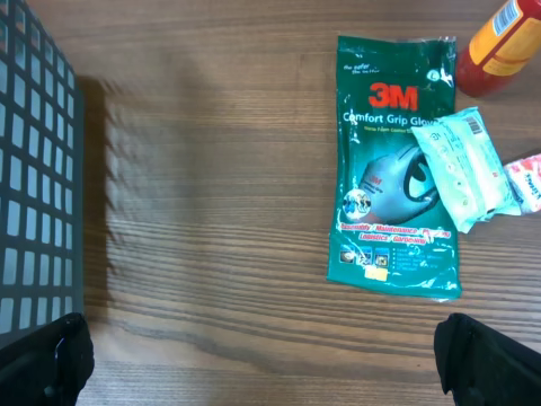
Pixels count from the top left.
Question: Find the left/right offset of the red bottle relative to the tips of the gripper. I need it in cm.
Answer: Right: 23.0 cm

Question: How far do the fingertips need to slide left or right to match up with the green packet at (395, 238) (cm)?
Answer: Right: 13.6 cm

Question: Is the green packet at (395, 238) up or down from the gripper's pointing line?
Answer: Down

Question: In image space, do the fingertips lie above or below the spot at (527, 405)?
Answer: Above

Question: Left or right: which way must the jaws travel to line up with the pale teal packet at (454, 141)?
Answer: Right

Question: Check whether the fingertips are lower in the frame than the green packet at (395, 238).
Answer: Yes

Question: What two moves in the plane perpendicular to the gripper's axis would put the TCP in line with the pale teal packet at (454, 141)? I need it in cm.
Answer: Right: 19.9 cm and down: 3.6 cm

